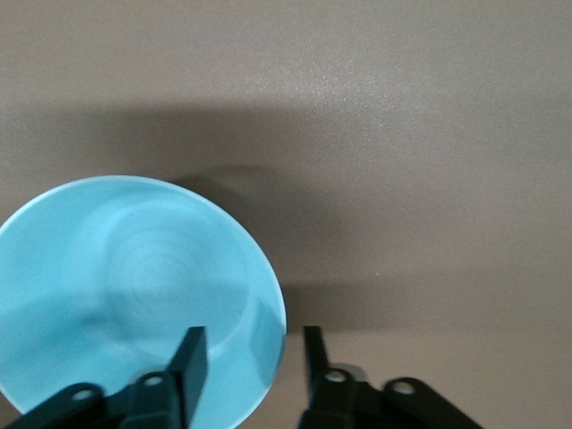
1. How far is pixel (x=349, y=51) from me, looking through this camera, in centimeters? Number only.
16.6
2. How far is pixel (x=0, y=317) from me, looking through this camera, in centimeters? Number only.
15.3
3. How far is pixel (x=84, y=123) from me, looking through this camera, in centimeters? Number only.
16.8
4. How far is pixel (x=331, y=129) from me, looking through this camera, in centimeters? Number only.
17.2
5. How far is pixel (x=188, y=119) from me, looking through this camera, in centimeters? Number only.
17.0
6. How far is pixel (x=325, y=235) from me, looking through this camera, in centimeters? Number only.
18.3
